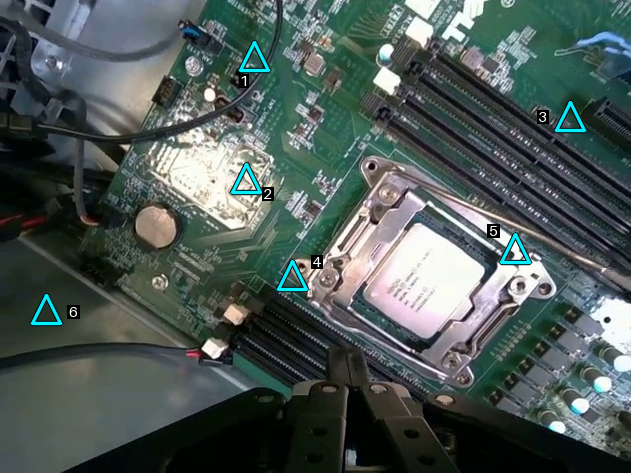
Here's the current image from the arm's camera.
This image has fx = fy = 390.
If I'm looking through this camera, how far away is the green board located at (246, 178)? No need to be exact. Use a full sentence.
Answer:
In this image, the depth of the green board located at (246, 178) is roughly 7 inches.
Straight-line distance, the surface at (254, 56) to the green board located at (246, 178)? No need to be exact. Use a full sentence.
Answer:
The actual distance between the surface at (254, 56) and the green board located at (246, 178) is close to 2 inches.
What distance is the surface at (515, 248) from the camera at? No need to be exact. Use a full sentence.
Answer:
Seen from the camera, the surface at (515, 248) lies at a depth of 7 inches.
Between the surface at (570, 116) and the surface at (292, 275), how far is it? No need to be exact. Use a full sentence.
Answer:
The Euclidean distance from the surface at (292, 275) to the surface at (570, 116) measures 5 inches.
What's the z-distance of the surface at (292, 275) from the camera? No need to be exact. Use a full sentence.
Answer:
In this image, the depth of the surface at (292, 275) is roughly 7 inches.
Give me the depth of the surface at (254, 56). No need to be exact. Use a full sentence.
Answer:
The z-distance from the camera to the surface at (254, 56) is 6 inches.
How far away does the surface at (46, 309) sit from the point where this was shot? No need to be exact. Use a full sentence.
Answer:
Seen from the camera, the surface at (46, 309) lies at a depth of 7 inches.
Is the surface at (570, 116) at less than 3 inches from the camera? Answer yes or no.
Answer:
no
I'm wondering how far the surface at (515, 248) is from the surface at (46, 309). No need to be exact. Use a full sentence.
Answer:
Going straight from the surface at (46, 309) to the surface at (515, 248) covers 9 inches.
